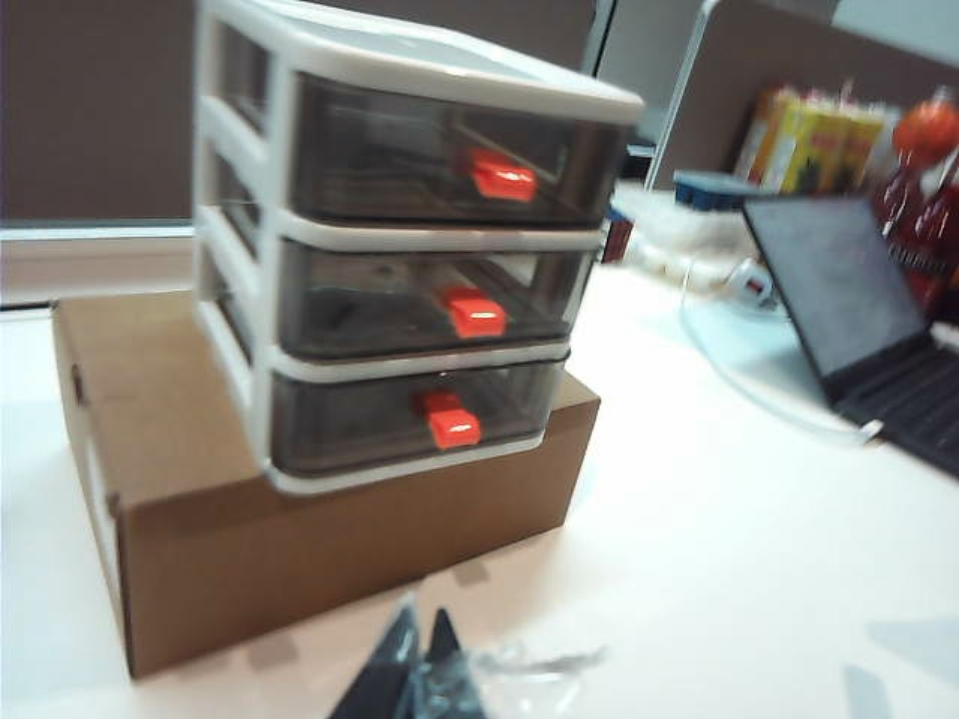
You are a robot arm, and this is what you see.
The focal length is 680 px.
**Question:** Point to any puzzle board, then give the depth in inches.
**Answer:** I can't find the puzzle board in this picture.

